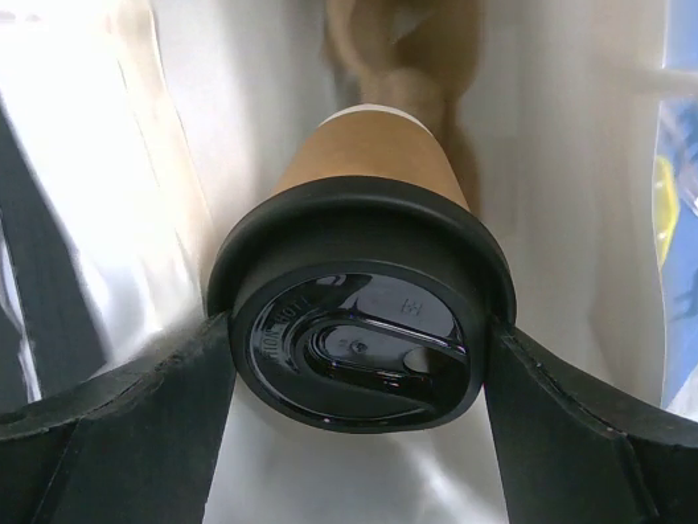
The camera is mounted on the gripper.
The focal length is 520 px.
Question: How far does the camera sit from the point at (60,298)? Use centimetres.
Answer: 33.0cm

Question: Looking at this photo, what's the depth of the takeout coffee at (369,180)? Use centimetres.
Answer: 12.8cm

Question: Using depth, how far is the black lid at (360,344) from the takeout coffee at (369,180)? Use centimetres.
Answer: 4.4cm

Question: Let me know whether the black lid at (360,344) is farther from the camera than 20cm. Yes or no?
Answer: no

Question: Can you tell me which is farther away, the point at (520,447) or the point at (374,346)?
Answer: the point at (374,346)

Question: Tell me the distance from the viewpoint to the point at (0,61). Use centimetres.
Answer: 28.0cm

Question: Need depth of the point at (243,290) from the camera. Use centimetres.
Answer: 13.5cm

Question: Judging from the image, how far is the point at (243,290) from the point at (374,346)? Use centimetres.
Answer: 3.8cm

